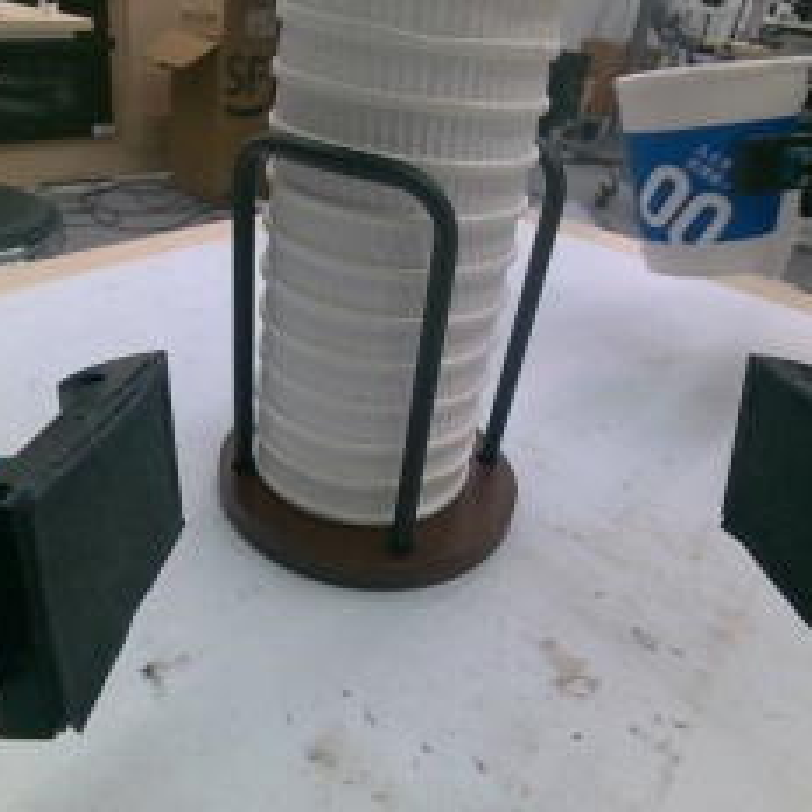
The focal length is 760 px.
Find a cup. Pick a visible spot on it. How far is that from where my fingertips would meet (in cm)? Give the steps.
Where the fingertips would meet: pixel (450, 441), depth ≈ 11.4 cm
Cup: pixel (698, 106), depth ≈ 32.2 cm
Ahead = object depth − fingertip depth = 32.2 − 11.4 = 20.8 cm
Right of the fingertips ≈ 12.4 cm
Down from the fingertips ≈ -12.9 cm
Distance = √(ahead² + right² + down²) = √(20.8² + 12.4² + (-12.9)²) = 27.4 cm
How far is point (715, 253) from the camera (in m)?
0.349
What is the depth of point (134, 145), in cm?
275.0
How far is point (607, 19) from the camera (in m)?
4.187
